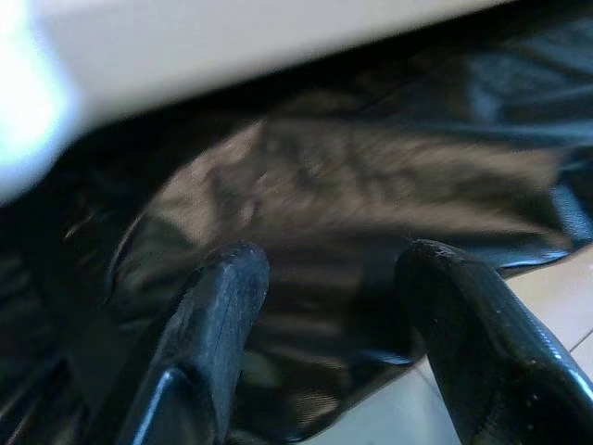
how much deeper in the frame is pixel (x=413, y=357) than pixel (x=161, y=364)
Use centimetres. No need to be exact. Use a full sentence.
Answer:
Along the optical axis, pixel (x=413, y=357) is offset behind pixel (x=161, y=364) by 4 cm.
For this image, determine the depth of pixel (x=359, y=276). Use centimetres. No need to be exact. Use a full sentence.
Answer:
The camera sees pixel (x=359, y=276) at a depth of 12 cm.
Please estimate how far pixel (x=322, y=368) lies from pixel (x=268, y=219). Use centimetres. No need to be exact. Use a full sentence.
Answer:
As the crow flies, pixel (x=322, y=368) to pixel (x=268, y=219) is 5 cm.
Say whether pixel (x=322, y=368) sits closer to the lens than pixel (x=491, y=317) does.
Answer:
No
